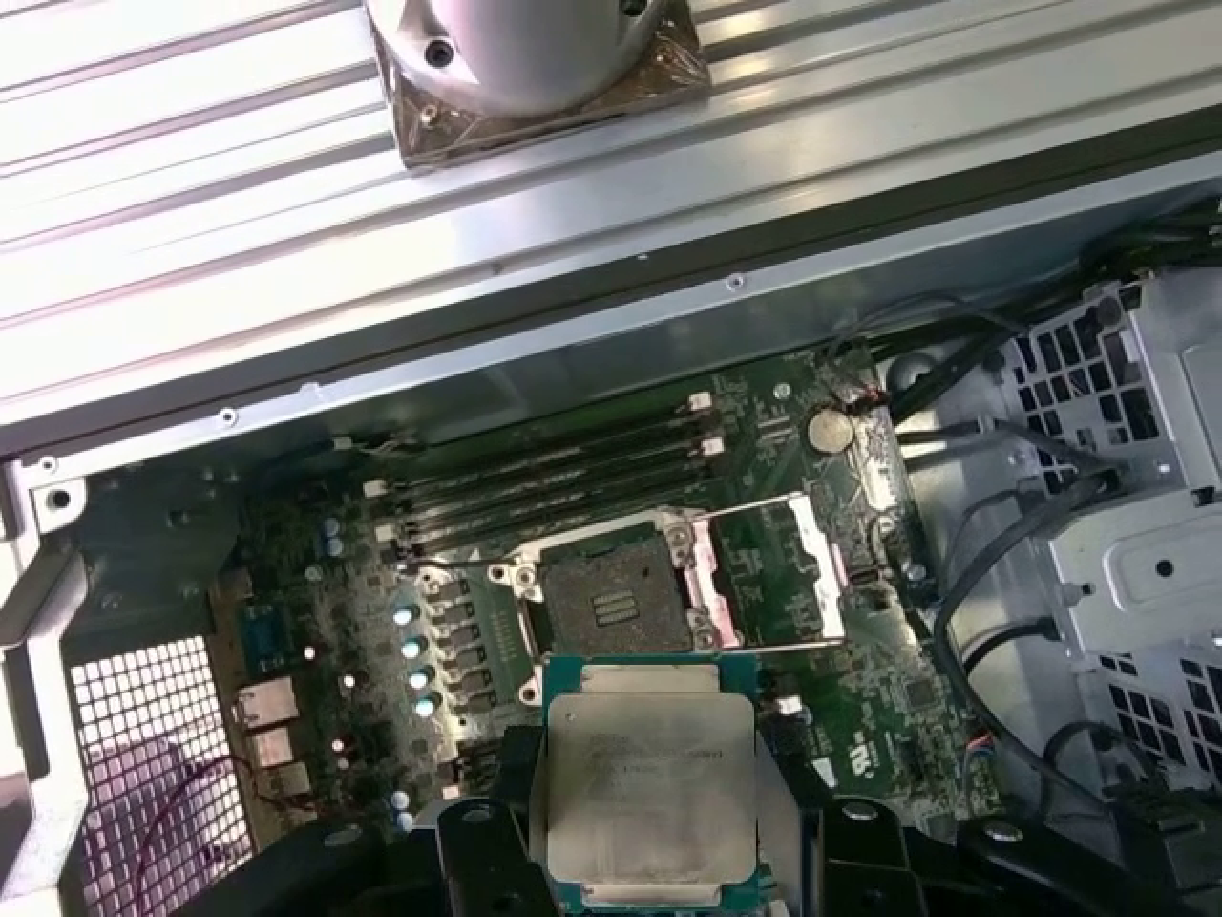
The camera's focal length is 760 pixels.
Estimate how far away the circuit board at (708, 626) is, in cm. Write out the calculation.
True size: about 28.3 cm
Edge pixels: (300, 709), (933, 582)
Apparent size = sqrt((933 - 300)^2 + (709 - 582)^2) = 646 px
Distance from the camera = focal length * true size / apparent size = 760 * 28.3 / 646 = 33.3 cm
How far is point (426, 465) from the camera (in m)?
0.345
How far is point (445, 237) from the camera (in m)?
0.377
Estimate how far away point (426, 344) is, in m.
0.199
